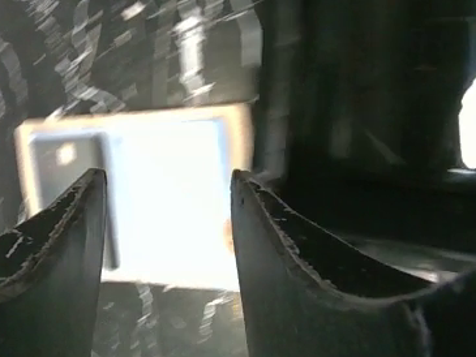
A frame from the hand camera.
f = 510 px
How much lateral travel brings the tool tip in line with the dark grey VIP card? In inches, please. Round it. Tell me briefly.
About 3 in to the left.
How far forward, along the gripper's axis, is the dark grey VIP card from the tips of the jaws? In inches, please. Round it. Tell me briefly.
Roughly 4 in.
